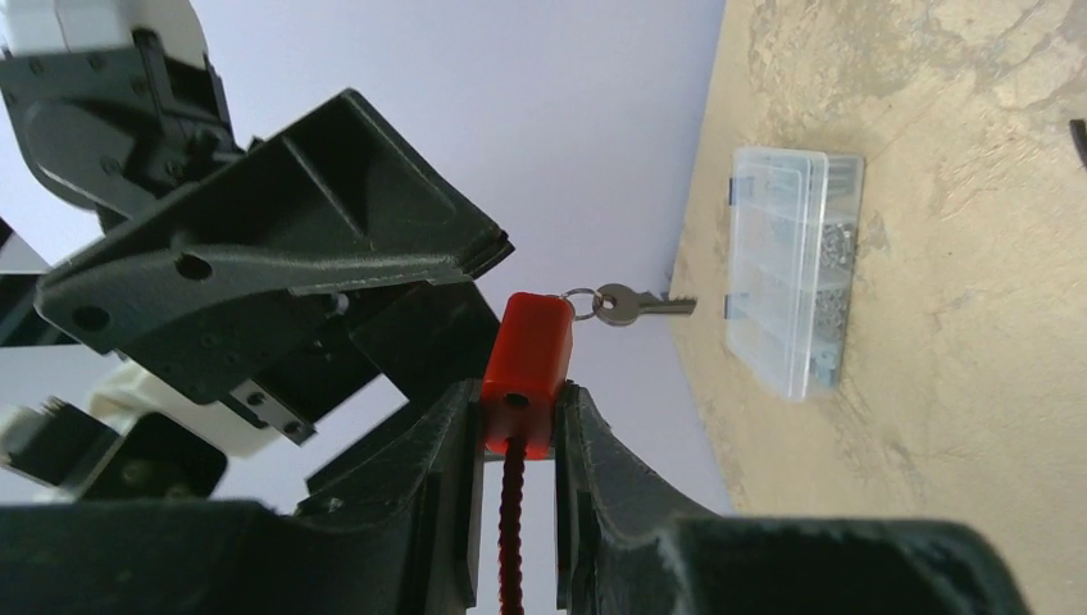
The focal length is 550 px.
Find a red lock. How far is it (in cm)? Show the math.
Position in the image: (533, 345)
Edge pixels: (510, 437), (544, 296)
Size in pixels = √((544 − 510)² + (437 − 296)²) = 145 px
Real size ≈ 3.6 cm
Depth = focal length × real size / size in pixels = 550 × 3.6 / 145 = 13.7 cm
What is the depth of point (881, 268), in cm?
39.3
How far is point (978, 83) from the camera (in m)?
0.301
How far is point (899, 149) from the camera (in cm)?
36.4
